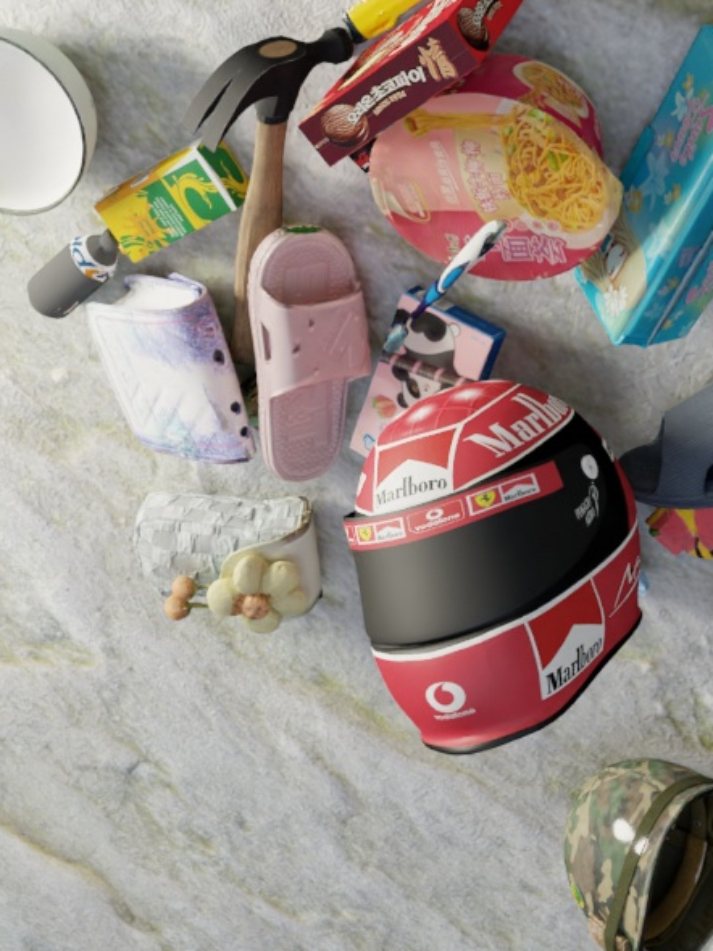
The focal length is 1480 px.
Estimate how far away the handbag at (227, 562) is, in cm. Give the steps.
Edge pixels: (137, 556), (320, 556)
Actual size across the line of sight ≈ 16.7 cm
Size in pixels = 320 − 137 = 183 px
Depth = focal length × actual size ÷ size in pixels = 1480 × 16.7 ÷ 183 = 135.1 cm
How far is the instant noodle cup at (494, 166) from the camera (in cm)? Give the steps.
Edge pixels: (397, 234), (592, 102)
Actual size across the line of sight ≈ 17.0 cm
Size in pixels = √((592 − 397)² + (234 − 102)²) = 235 px
Depth = focal length × actual size ÷ size in pixels = 1480 × 17.0 ÷ 235 = 107.1 cm
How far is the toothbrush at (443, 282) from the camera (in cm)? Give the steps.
Edge pixels: (500, 220), (383, 351)
Actual size across the line of sight ≈ 13.5 cm
Size in pixels = √((500 − 383)² + (351 − 220)²) = 176 px
Depth = focal length × actual size ÷ size in pixels = 1480 × 13.5 ÷ 176 = 113.5 cm
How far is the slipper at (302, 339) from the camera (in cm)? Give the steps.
Edge pixels: (299, 226), (320, 476)
Actual size across the line of sight ≈ 20.6 cm
Size in pixels = √((320 − 299)² + (476 − 226)²) = 251 px
Depth = focal length × actual size ÷ size in pixels = 1480 × 20.6 ÷ 251 = 121.5 cm
